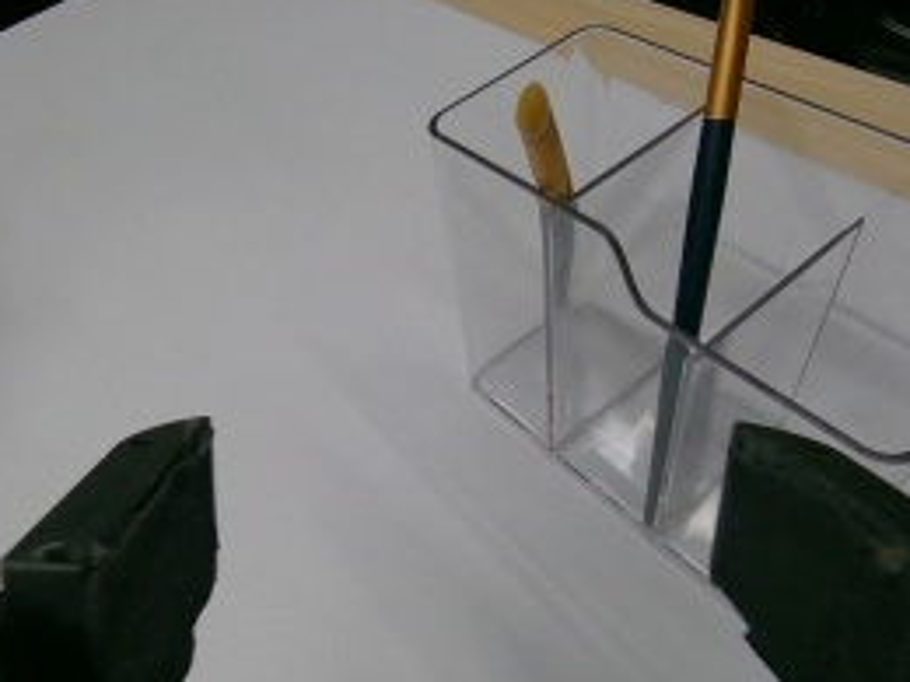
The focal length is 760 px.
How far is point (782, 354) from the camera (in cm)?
19.2
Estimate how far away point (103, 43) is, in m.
0.488
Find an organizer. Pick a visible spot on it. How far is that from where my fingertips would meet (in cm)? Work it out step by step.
Where the fingertips would meet: pixel (451, 453), depth ≈ 11.2 cm
Organizer: pixel (904, 264), depth ≈ 17.1 cm
Forward = object depth - fingertip depth = 17.1 - 11.2 = 5.9 cm
Right of the fingertips ≈ 10.8 cm
Down from the fingertips ≈ -3.9 cm
Distance = √(forward² + right² + down²) = √(5.9² + 10.8² + (-3.9)²) = 12.9 cm
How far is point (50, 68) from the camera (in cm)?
47.8
